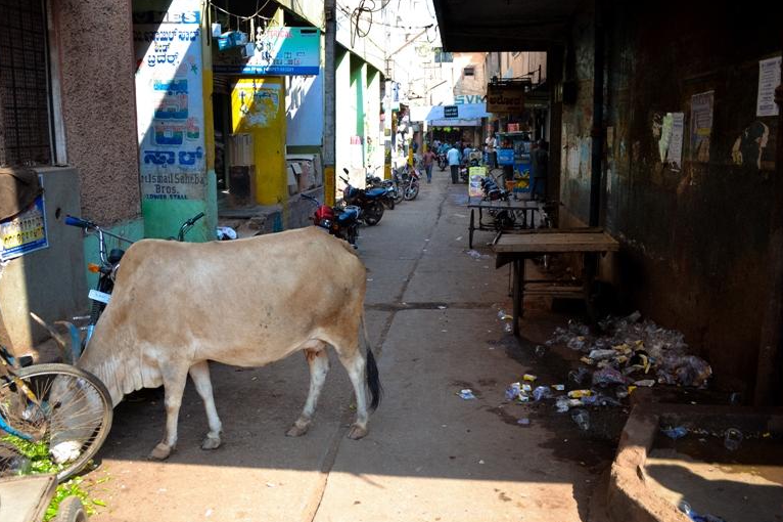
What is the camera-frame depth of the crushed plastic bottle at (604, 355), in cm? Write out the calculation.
Opposite edges: (589, 354), (616, 354)
True size across the line of sight ≈ 24.7 cm
Size in the image = 616 - 589 = 27 px
Focal length ≈ 740 px
Distance from the camera = focal length · true size / size in the image = 740 · 24.7 / 27 = 677.0 cm
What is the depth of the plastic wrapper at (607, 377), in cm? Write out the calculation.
Opposite edges: (592, 378), (625, 378)
True size across the line of sight ≈ 28.1 cm
Size in the image = 625 - 592 = 33 px
Distance from the camera = focal length · true size / size in the image = 740 · 28.1 / 33 = 630.1 cm
